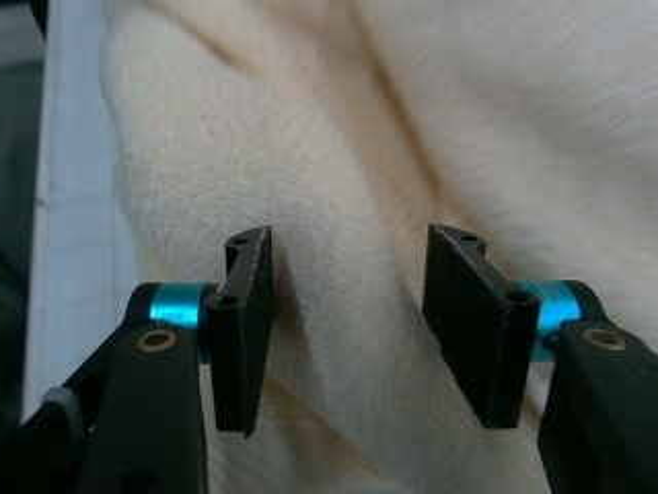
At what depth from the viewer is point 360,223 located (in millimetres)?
118

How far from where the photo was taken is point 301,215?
114 millimetres

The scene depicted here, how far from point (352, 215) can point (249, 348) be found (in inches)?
2.06

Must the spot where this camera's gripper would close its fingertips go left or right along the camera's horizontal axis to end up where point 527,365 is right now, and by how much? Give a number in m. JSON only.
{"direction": "right", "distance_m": 0.030}

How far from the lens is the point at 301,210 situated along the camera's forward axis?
0.376ft

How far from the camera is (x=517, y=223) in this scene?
0.450 ft

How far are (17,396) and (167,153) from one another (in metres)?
0.17

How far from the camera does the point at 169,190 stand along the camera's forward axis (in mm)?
120

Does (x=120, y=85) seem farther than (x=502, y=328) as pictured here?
Yes

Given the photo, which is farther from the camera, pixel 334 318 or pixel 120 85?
pixel 120 85

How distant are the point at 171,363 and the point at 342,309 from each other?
5.3 cm

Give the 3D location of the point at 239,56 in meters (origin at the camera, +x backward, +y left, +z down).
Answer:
(-0.146, 0.030, -0.063)

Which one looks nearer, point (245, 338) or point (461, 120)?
point (245, 338)

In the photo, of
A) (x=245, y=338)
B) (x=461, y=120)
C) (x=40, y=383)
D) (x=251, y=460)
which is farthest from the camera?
(x=461, y=120)

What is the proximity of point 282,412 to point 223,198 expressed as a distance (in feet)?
0.18

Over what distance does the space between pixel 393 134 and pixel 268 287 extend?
0.286ft

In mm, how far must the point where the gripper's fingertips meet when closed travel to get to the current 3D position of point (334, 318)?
11

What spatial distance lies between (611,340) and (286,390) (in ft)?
0.23

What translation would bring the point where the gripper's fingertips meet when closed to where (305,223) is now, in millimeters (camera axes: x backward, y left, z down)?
(-1, 8, -12)

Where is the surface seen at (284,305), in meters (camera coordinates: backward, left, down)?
(-0.114, 0.011, 0.015)

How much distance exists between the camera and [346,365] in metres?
0.11

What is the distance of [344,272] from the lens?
0.367 ft

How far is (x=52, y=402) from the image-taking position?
59 millimetres

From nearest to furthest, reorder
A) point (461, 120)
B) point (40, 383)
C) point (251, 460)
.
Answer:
point (251, 460)
point (40, 383)
point (461, 120)

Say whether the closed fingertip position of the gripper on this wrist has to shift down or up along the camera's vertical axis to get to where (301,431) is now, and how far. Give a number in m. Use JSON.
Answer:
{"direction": "down", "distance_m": 0.036}

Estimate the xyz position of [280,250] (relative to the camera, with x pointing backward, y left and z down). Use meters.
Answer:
(-0.116, 0.013, 0.001)

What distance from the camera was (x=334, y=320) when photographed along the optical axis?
10.9 centimetres
